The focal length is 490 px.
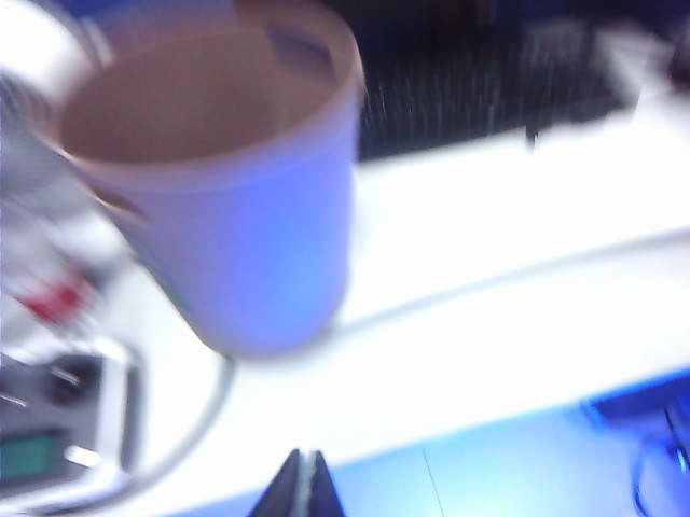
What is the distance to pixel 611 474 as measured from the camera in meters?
0.434

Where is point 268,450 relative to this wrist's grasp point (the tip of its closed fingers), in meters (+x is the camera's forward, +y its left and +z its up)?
(0.365, 0.071, -0.141)

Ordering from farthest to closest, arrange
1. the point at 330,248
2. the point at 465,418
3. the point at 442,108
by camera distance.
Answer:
the point at 442,108, the point at 465,418, the point at 330,248

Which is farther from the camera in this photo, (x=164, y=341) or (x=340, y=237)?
(x=164, y=341)

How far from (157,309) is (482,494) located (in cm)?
39.0

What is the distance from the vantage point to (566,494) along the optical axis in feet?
1.398

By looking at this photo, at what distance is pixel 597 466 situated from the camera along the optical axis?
439 mm

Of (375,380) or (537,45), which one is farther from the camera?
(537,45)

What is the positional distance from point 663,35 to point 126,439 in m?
0.968

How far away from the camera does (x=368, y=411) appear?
1.571 feet

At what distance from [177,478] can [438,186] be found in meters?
0.416

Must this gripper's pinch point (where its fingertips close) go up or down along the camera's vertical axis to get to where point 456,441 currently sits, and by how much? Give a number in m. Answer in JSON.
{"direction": "down", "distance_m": 0.132}

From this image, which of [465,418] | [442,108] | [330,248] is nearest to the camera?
[330,248]

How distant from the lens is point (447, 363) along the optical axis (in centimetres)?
50.6

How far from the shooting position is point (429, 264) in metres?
0.523

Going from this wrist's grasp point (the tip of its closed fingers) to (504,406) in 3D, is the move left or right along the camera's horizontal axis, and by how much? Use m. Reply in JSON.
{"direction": "right", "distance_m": 0.155}

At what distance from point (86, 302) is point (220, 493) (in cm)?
26.0

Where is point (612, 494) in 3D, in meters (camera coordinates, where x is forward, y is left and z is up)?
(0.424, -0.224, -0.203)

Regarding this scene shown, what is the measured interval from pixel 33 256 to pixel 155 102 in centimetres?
20.2

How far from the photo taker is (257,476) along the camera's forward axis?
0.448m

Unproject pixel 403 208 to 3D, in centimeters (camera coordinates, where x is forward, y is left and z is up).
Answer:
(57.2, -5.8, 6.0)

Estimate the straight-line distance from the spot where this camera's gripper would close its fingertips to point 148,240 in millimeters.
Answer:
250

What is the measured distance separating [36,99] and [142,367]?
0.276 m

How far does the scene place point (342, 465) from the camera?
450 millimetres

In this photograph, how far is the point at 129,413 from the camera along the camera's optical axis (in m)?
0.458

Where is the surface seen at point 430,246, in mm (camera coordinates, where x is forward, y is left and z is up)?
(537, -84, 15)

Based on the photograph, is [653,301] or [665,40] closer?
[653,301]
